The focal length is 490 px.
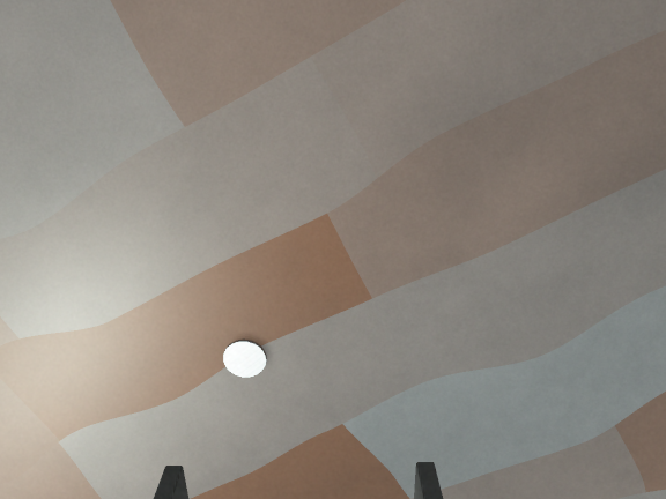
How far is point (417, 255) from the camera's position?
8.15 inches

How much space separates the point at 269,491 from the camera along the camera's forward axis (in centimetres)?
25.9

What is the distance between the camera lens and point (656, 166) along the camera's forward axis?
7.59 inches

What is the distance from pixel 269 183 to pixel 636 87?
0.456 ft

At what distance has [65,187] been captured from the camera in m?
0.195

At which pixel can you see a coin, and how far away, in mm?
(244, 358), 224 mm

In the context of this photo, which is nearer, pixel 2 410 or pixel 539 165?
pixel 539 165

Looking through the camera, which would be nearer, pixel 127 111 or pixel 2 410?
pixel 127 111

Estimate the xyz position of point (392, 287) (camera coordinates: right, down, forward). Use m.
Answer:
(0.025, 0.016, 0.213)

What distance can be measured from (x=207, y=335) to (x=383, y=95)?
128 mm

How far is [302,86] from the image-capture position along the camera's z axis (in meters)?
0.181

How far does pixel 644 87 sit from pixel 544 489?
0.649 ft

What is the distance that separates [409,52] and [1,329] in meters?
0.212

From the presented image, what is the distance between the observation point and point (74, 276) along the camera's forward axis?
0.211 meters

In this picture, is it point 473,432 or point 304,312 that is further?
point 473,432

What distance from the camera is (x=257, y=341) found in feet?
0.732

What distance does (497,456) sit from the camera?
0.818ft

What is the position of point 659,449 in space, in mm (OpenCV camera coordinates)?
(161, 99, 247)
